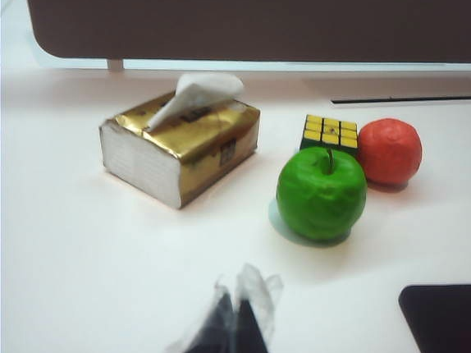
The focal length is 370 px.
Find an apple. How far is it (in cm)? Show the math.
Pixel: (322, 185)
Opposite edges: (312, 240), (329, 149)
Apparent size = sqrt((329 - 312)^2 + (240 - 149)^2) = 93 px
Physical size ≈ 8.0 cm
Distance = focal length * physical size / apparent size = 370 * 8.0 / 93 = 31.8 cm
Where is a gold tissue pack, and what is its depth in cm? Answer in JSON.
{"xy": [172, 162], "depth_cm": 32.0}
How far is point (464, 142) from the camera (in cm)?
54.2
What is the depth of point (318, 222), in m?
0.308
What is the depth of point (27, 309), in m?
0.247
